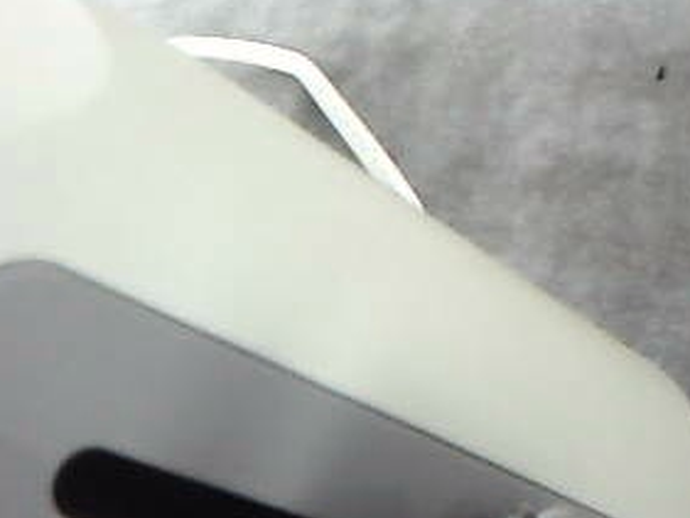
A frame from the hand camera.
Query: Report the depth value at point <239, 190>. (in cm) Number only.
Result: 11.3
Query: How much distance separates the camera from point <148, 119> in cm? Number only.
Result: 10.8
Query: i need the depth for point <364, 290>
(in cm) Number only.
Result: 12.2
